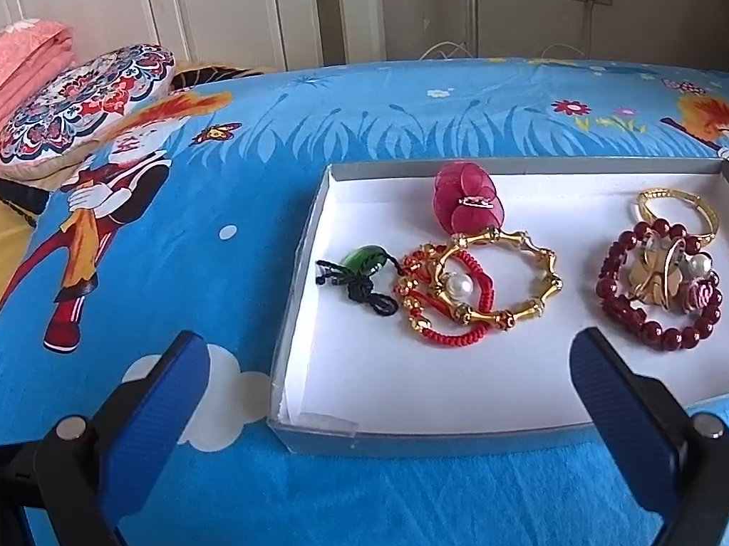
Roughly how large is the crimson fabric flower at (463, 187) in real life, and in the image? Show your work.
Physical span ≈ 4.3 cm
Endpoints: (457, 162), (474, 234)
Apparent span = sqrt((474 - 457)^2 + (234 - 162)^2) = 74 px
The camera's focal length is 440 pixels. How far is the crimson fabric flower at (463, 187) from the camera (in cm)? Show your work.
Distance = focal length * physical span / apparent span = 440 * 4.3 / 74 = 25.6 cm
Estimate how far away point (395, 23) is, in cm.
80.7
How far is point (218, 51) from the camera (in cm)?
86.2
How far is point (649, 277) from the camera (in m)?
0.21
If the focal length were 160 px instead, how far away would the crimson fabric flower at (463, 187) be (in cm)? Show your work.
Distance = focal length * physical span / apparent span = 160 * 4.3 / 74 = 9.3 cm
